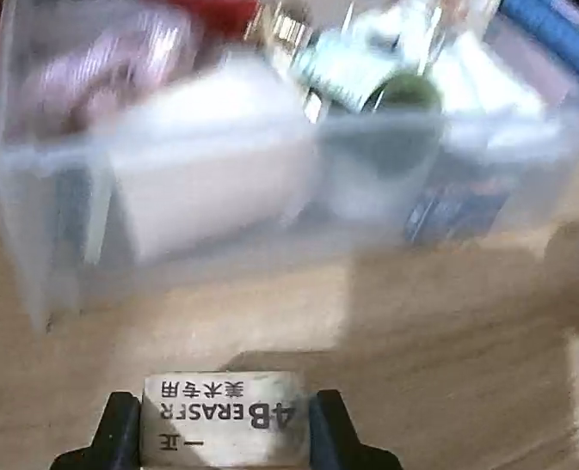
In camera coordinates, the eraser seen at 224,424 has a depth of 11.3 centimeters.
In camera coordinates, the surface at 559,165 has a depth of 21.8 centimeters.
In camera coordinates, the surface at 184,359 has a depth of 17.1 centimeters.
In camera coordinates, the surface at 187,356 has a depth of 17.3 centimeters.
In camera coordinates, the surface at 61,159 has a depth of 12.2 centimeters.
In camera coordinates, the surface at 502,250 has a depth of 24.0 centimeters.
